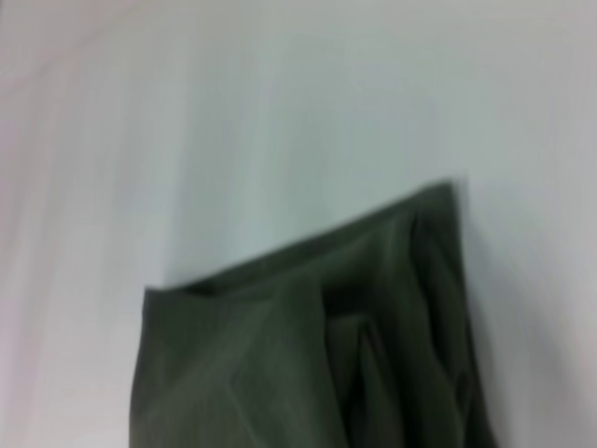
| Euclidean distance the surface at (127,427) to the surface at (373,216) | 26.1 centimetres. |
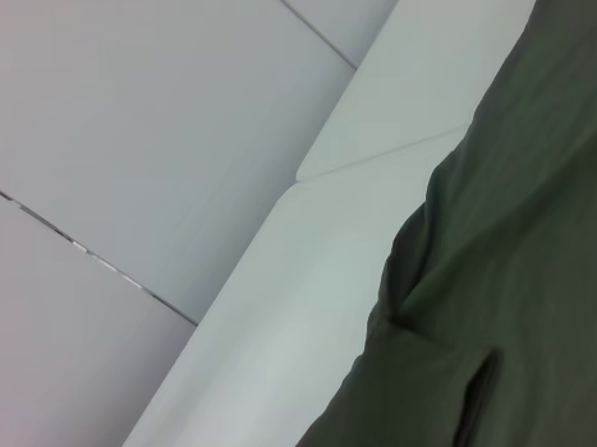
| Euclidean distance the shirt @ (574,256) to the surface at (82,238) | 65.7 centimetres. |
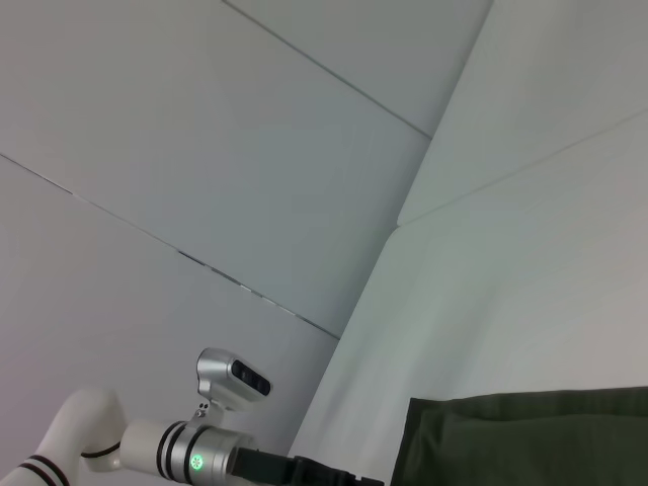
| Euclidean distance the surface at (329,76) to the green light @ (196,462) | 74.3 centimetres. |
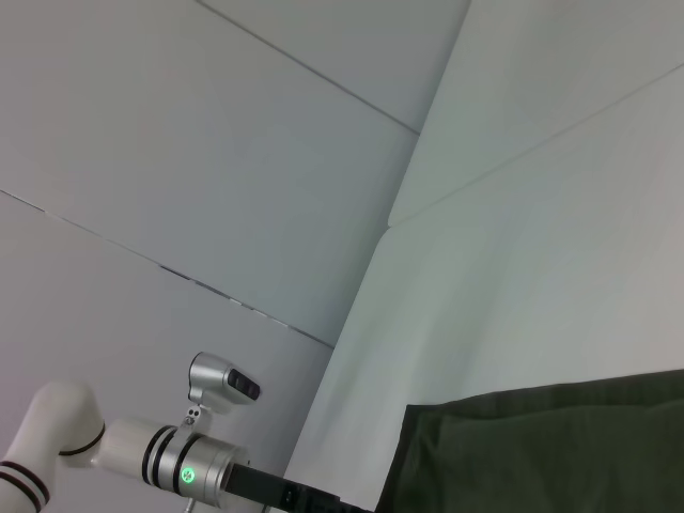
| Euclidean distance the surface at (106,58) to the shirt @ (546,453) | 87.1 centimetres. |
